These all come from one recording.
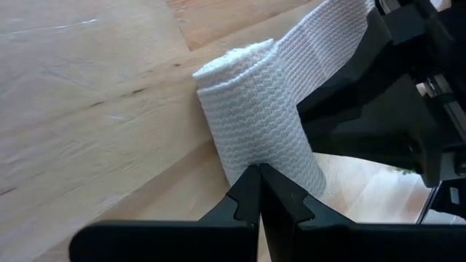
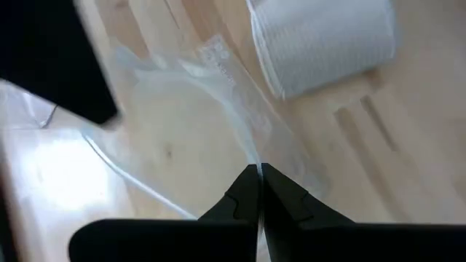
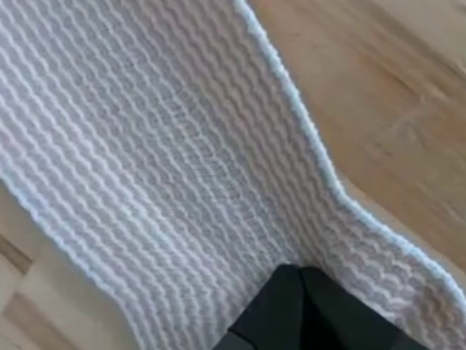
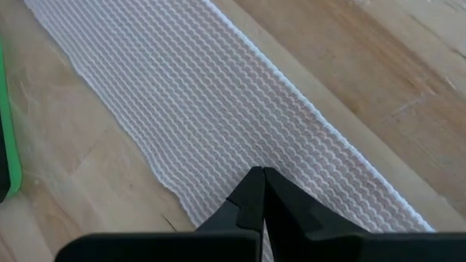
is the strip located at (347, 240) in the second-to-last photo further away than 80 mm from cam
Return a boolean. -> true
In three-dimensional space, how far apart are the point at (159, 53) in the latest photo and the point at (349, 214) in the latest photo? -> 109 mm
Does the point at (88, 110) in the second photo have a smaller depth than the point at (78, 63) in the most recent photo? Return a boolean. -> true
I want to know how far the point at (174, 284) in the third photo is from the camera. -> 111 mm
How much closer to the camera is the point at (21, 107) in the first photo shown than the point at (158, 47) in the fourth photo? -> 46 mm
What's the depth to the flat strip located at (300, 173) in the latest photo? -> 104 mm
